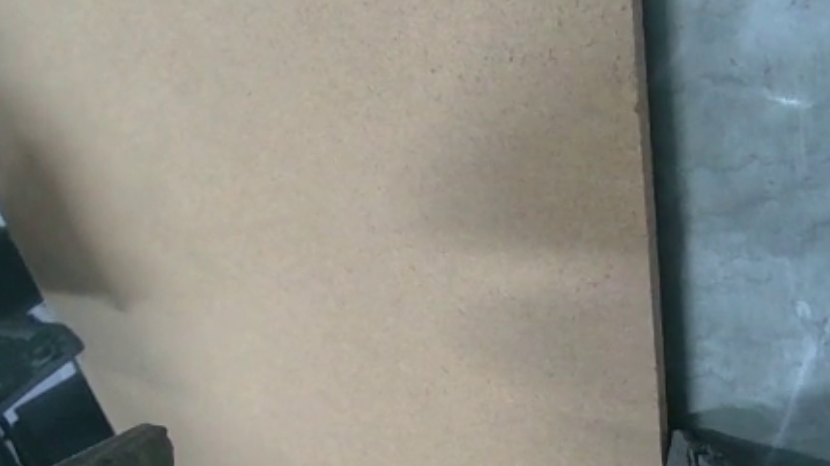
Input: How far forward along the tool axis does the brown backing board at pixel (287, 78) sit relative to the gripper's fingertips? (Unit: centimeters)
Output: 6.2 cm.
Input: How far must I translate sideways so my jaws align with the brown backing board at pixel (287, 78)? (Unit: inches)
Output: Left: 1.0 in.
